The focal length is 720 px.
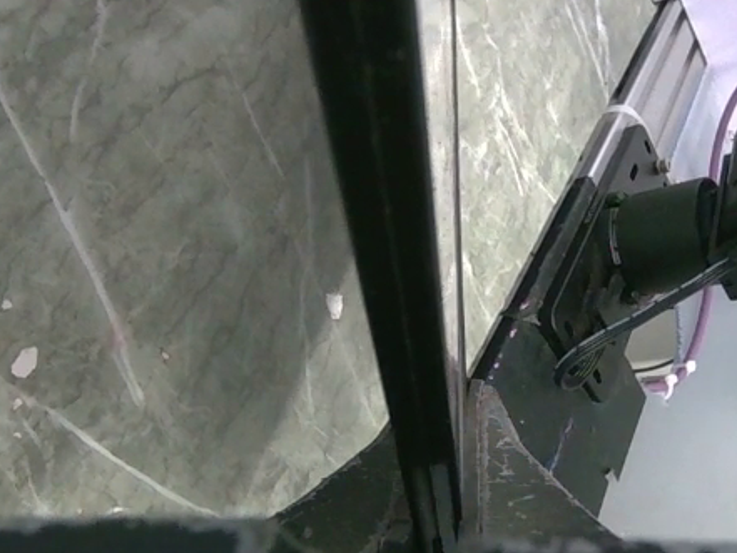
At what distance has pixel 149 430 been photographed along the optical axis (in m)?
0.220

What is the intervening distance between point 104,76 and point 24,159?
36mm

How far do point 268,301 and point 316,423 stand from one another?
46 mm

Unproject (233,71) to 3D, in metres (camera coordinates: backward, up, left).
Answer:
(-0.261, 0.070, 0.045)

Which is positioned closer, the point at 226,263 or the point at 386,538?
the point at 386,538

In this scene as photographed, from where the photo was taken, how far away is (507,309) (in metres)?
0.354

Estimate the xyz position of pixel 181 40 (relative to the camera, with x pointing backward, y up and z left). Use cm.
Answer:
(-25.0, 7.6, 5.9)

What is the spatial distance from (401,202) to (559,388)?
33.1 cm

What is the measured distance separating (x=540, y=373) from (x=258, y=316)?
164 mm

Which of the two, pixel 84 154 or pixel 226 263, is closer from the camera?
pixel 84 154

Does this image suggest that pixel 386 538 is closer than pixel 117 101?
Yes

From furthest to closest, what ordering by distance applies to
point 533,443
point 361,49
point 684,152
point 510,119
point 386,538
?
point 684,152
point 510,119
point 533,443
point 386,538
point 361,49

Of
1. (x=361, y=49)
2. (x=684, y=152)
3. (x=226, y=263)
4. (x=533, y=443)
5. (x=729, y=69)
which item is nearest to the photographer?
(x=361, y=49)

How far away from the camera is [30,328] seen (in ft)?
0.667

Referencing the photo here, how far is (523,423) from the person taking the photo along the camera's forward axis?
339 mm

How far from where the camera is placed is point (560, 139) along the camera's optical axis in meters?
0.415

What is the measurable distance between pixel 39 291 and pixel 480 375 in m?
0.186

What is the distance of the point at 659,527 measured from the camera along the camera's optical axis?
42.1cm

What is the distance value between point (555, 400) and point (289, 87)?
200mm

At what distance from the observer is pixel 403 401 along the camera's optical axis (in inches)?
2.61

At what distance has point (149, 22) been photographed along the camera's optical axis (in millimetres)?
243

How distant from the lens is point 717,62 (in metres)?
0.617

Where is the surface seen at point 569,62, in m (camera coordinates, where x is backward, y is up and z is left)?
(-0.437, 0.132, -0.124)
